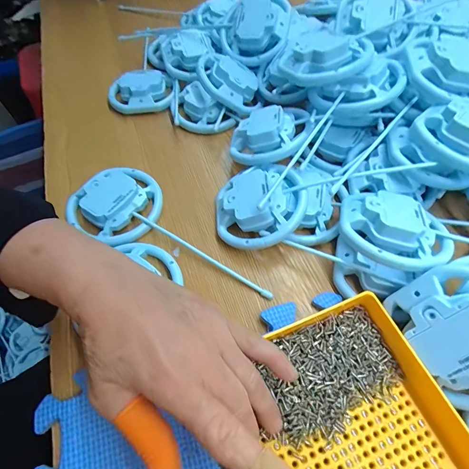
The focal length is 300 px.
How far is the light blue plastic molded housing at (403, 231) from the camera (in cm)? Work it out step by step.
Edge pixels: (339, 217), (454, 246)
True size ≈ 10.8 cm
Size in the image = sqrt((454 - 339)^2 + (246 - 217)^2) = 119 px
Depth = focal length * true size / size in the image = 300 * 10.8 / 119 = 27.2 cm
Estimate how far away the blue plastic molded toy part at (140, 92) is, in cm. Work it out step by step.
Edge pixels: (108, 92), (173, 92)
True size ≈ 9.6 cm
Size in the image = 173 - 108 = 65 px
Depth = focal length * true size / size in the image = 300 * 9.6 / 65 = 44.3 cm
